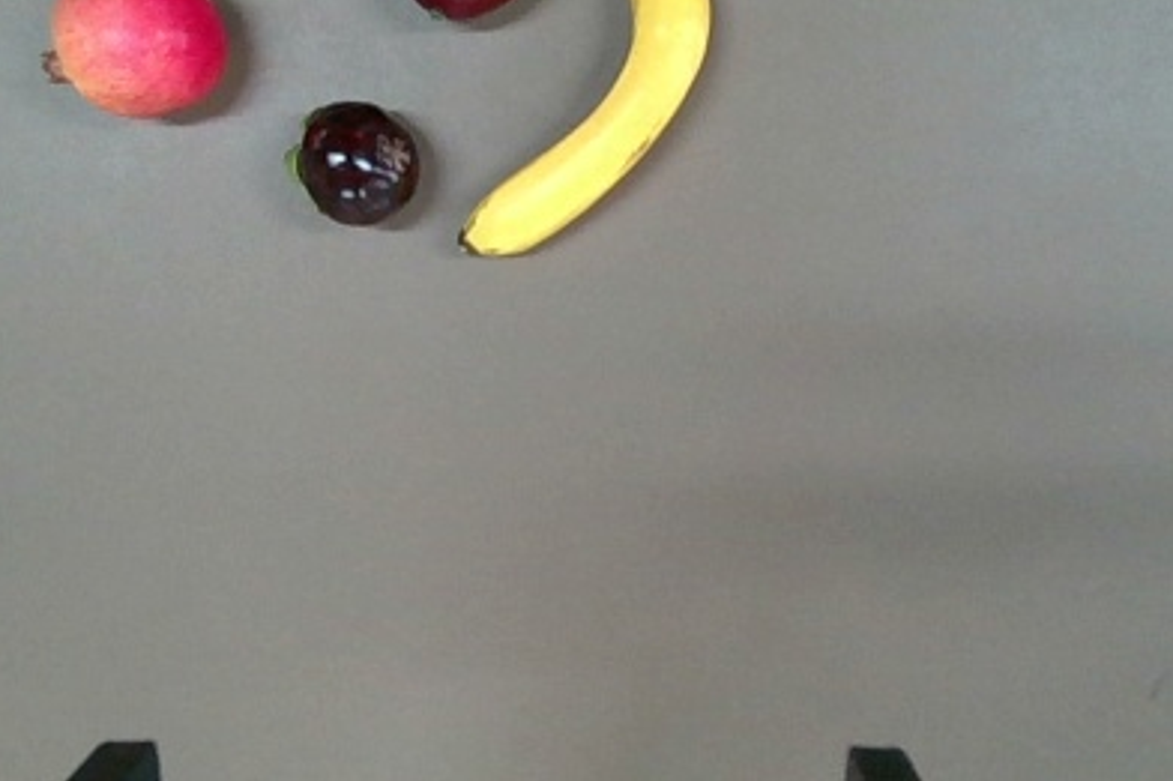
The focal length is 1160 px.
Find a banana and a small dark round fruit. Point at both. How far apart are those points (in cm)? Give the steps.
Banana: at (561, 184), depth ≈ 57.1 cm
Small dark round fruit: at (357, 160), depth ≈ 56.0 cm
Gap in the image plane ≈ 9.8 cm
Depth gap = 57.1 − 56.0 = 1.1 cm
Total distance = √(gap in the image plane² + depth gap²) = √(9.8² + 1.1²) = 9.9 cm
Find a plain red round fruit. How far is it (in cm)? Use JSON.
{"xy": [136, 25], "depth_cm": 53.9}
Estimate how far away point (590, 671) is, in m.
0.653
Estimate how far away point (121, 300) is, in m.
0.624
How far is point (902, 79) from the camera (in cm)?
59.7
